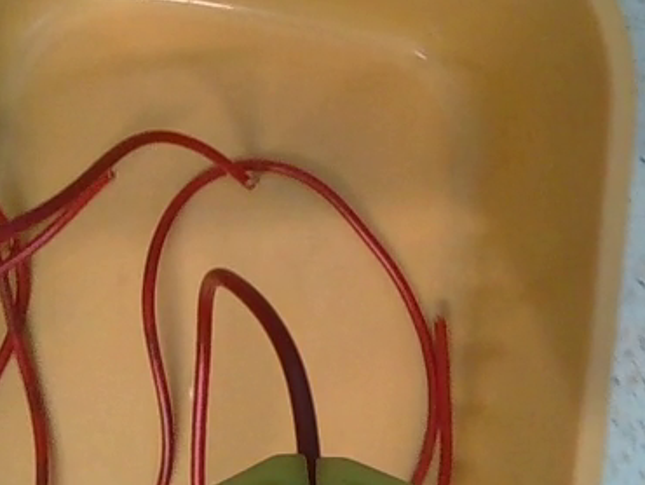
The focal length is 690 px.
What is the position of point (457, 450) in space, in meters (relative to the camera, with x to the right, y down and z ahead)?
(0.036, 0.056, 0.184)

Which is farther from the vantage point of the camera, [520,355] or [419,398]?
[419,398]

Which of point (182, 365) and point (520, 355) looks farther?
point (182, 365)

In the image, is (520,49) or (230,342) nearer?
(520,49)

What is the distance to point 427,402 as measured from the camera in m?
0.191

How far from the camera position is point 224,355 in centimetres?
18.7

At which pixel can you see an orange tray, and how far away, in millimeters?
(583, 25), 144 millimeters

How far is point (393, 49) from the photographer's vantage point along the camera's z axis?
7.59 inches

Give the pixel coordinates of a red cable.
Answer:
(347, 213)

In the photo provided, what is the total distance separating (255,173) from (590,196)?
0.090m

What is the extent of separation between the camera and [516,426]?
0.156 meters

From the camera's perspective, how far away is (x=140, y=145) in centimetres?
18.8

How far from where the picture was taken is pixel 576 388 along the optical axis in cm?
13.5

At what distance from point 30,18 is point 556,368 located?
6.22 inches

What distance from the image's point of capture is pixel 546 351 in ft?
0.488

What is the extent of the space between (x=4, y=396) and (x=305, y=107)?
114 mm

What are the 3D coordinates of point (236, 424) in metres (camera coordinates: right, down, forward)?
(-0.024, 0.050, 0.185)

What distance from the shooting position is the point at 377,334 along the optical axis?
19.1cm
